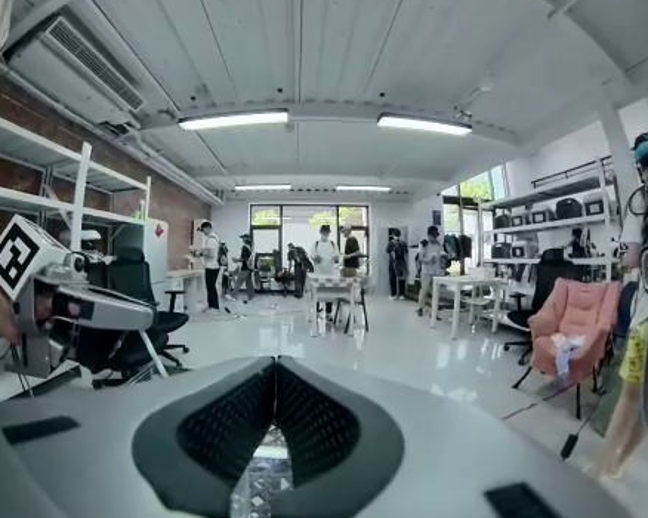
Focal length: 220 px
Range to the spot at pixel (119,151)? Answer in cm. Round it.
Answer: 208
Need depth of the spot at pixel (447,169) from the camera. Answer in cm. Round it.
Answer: 439
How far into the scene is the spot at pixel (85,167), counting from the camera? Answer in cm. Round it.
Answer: 113
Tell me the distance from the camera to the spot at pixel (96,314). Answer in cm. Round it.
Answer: 15
